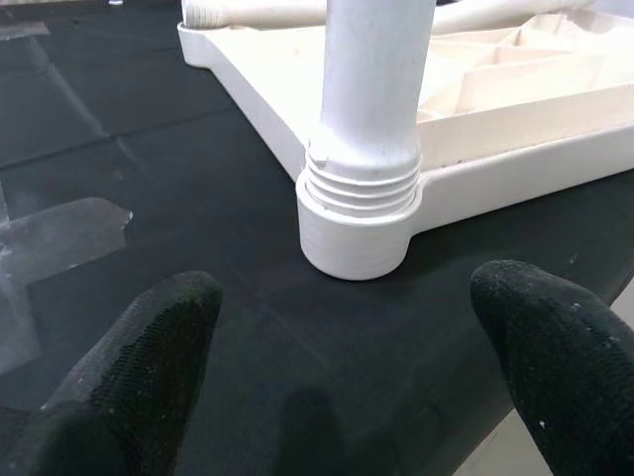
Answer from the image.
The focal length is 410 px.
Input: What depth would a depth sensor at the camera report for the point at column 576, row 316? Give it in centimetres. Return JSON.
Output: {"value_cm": 7.0}
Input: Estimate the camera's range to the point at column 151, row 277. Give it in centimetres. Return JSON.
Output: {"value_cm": 18.9}
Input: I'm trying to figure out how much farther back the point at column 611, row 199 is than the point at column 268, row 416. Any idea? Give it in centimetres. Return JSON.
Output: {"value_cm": 11.2}
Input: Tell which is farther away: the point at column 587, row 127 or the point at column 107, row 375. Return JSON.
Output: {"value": "point at column 587, row 127"}
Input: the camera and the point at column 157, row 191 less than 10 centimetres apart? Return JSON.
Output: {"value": false}
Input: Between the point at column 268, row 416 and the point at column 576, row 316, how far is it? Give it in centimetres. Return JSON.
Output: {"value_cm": 10.8}
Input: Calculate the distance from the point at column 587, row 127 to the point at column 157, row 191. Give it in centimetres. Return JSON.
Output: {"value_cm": 25.9}
